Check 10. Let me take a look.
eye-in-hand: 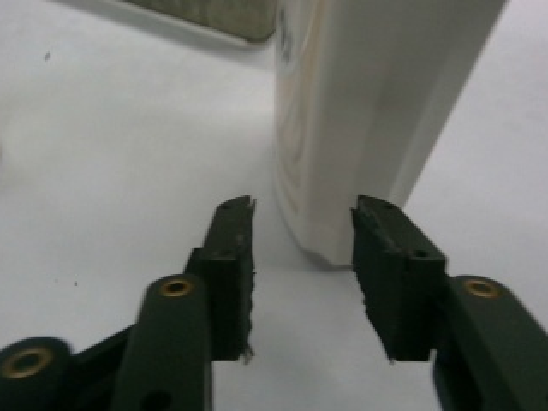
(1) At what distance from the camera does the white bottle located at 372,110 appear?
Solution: Maybe 0.108 m.
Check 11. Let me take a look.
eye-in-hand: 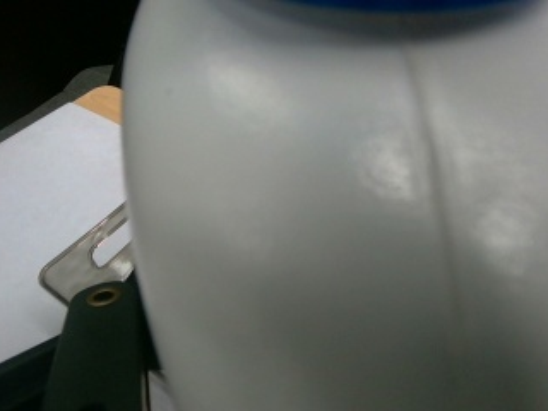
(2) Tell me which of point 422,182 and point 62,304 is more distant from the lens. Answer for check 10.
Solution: Point 422,182 is further away.
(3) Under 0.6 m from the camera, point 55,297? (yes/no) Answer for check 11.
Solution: Yes.
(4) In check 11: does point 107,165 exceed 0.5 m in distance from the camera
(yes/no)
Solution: No.
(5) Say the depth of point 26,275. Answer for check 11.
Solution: Around 0.329 m.
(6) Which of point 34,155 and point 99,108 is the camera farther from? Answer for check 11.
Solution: That's point 99,108.
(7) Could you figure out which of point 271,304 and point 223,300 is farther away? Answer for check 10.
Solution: Point 271,304 is the farther one.
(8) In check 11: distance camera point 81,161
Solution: The depth is 0.424 m.
